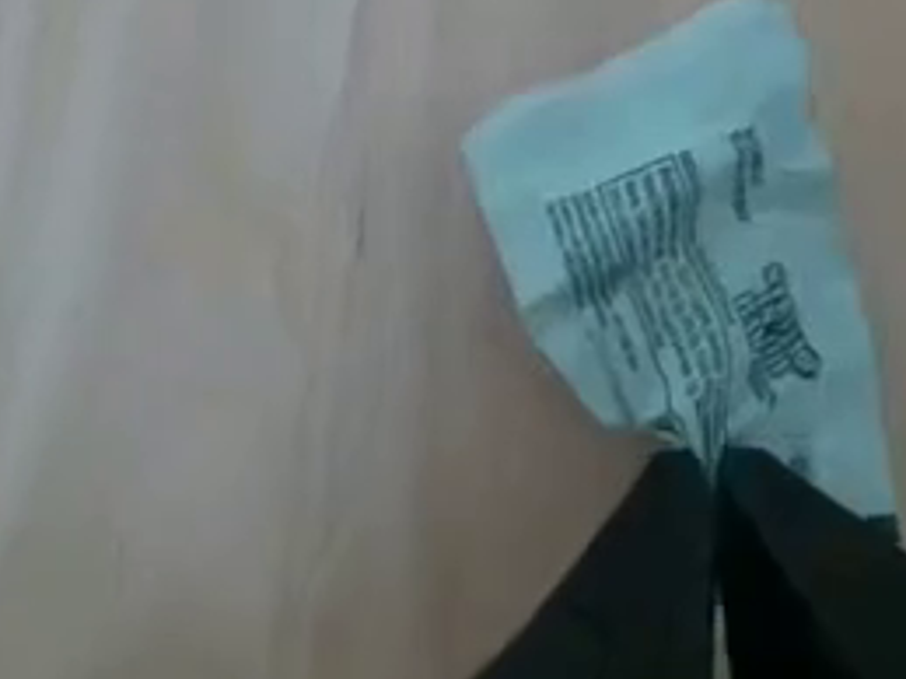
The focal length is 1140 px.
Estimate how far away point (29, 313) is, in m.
0.111
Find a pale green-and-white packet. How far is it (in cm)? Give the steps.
Pixel: (652, 173)
Opposite edges: (526, 317), (840, 247)
Size in the image = sqrt((840 - 526)^2 + (317 - 247)^2) = 322 px
Real size: about 3.2 cm
Distance from the camera = focal length * real size / size in the image = 1140 * 3.2 / 322 = 11.3 cm
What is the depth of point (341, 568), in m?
0.111
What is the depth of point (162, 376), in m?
0.111
